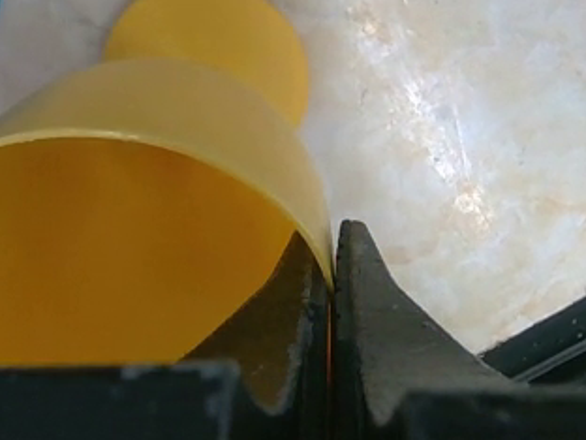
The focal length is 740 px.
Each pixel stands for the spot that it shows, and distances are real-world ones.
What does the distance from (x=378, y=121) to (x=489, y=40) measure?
0.051 m

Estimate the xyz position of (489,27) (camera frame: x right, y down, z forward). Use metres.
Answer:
(0.072, -0.071, 0.261)

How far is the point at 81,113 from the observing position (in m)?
0.117

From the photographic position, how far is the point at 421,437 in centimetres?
3.4

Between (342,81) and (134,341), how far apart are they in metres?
0.135

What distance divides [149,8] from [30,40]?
45mm

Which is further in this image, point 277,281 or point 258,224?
point 258,224

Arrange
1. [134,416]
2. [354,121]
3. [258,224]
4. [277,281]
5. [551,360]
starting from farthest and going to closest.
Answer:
[551,360]
[354,121]
[258,224]
[277,281]
[134,416]

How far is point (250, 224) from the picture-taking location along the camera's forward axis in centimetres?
18.0

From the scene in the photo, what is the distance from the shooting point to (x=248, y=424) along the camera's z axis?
4.4cm

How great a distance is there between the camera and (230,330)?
9.3cm

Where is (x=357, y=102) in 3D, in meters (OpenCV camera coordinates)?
(0.024, -0.044, 0.271)

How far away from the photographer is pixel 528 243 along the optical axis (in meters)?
0.293

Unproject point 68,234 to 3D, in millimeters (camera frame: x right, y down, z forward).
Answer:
(-53, 3, 177)

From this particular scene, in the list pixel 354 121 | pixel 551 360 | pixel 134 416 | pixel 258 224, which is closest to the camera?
pixel 134 416

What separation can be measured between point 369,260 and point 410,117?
0.162m

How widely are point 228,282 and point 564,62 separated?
16.2cm

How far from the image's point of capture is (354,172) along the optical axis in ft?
0.922

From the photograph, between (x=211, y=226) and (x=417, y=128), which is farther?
(x=417, y=128)

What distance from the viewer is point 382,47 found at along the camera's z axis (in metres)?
0.263

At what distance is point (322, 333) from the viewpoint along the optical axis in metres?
0.098

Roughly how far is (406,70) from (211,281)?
12.5cm

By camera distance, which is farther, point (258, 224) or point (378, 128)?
point (378, 128)
